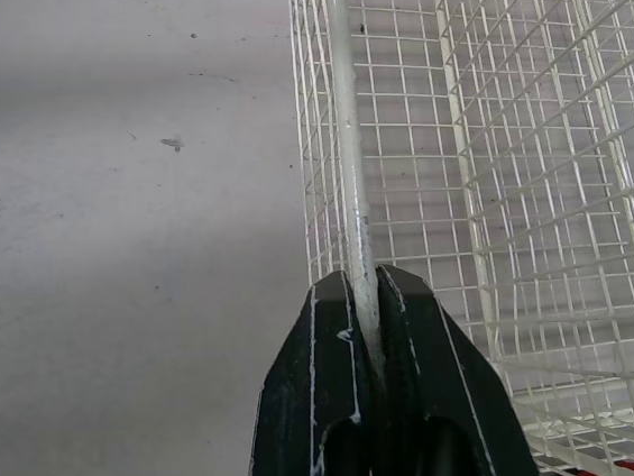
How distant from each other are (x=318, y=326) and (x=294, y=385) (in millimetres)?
11

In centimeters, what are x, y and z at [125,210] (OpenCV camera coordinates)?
(-7.3, -1.0, 16.7)

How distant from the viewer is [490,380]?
6.3cm

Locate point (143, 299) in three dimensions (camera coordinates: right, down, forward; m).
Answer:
(-0.064, 0.023, 0.162)

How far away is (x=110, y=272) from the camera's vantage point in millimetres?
162

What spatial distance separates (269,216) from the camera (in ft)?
0.577

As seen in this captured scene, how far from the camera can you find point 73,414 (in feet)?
0.494

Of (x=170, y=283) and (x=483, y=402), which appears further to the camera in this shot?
(x=170, y=283)

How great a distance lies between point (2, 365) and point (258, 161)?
4.56 inches

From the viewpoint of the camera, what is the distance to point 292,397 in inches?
2.42

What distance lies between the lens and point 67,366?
153mm

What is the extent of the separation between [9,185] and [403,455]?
0.168 metres

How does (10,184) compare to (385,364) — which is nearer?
(385,364)

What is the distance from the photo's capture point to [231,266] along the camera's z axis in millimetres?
169

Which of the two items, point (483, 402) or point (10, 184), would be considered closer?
point (483, 402)

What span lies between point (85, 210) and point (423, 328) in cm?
14.3

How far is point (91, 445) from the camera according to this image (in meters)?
0.149

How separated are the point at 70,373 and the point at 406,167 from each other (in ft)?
0.505

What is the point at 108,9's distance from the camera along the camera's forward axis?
18.1 centimetres

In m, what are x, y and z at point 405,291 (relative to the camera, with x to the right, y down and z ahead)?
(0.015, 0.009, 0.075)

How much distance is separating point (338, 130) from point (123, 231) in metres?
0.113
